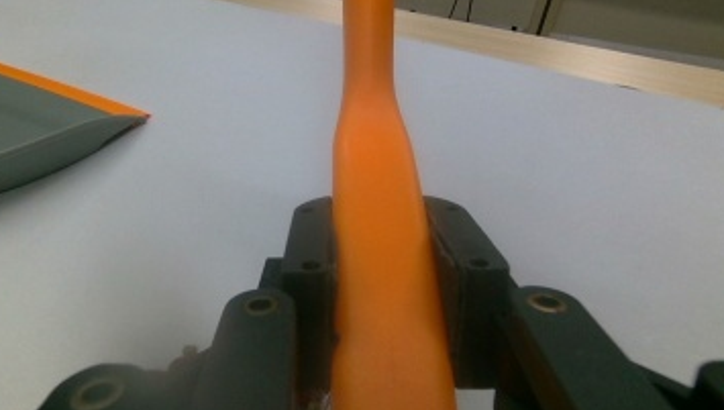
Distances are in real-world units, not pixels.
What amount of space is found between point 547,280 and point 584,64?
249 mm

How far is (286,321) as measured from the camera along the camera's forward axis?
0.067 metres

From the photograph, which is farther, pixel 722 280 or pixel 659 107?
pixel 659 107

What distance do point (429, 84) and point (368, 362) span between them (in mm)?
254

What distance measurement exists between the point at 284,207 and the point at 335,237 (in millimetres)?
130

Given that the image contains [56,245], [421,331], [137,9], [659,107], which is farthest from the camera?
[137,9]

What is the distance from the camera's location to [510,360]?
0.071 m

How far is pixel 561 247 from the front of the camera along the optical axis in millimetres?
207

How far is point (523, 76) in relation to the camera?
31.3cm

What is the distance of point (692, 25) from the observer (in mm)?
1159

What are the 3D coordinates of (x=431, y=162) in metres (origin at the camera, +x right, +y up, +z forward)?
(0.038, 0.023, 0.245)

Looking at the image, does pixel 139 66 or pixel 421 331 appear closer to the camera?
pixel 421 331

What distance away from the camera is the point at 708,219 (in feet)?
0.734

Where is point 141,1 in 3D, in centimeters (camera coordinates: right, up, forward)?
(-20.0, 18.5, 38.9)

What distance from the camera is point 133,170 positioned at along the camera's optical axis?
0.232 meters

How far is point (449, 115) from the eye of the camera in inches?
10.93

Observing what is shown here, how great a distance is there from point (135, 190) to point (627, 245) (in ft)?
0.788

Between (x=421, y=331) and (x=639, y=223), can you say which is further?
(x=639, y=223)

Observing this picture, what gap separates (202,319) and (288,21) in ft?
0.904

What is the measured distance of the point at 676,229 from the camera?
0.218 meters

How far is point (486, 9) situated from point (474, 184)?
49.53 inches

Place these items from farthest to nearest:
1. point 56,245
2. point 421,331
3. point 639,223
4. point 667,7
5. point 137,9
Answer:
1. point 667,7
2. point 137,9
3. point 639,223
4. point 56,245
5. point 421,331

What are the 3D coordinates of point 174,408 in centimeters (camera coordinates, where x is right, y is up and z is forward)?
(-2.6, -2.8, 5.8)
